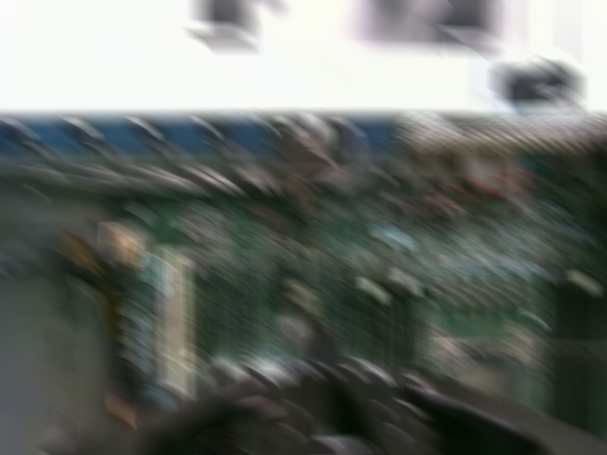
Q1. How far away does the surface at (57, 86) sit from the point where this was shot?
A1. 3.4 in

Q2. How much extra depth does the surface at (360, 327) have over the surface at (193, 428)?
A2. 6.2 in

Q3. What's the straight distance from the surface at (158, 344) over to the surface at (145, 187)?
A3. 4.1 in

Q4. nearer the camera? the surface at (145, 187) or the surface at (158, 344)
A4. the surface at (145, 187)

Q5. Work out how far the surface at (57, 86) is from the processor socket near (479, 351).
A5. 10.4 in

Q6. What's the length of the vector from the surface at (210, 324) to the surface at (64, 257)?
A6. 3.9 in

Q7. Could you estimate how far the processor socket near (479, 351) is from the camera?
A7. 9.8 in

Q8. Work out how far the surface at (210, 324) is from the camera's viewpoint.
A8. 9.4 in

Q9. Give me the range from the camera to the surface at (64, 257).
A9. 6.6 in

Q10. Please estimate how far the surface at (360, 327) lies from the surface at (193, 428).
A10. 6.7 in

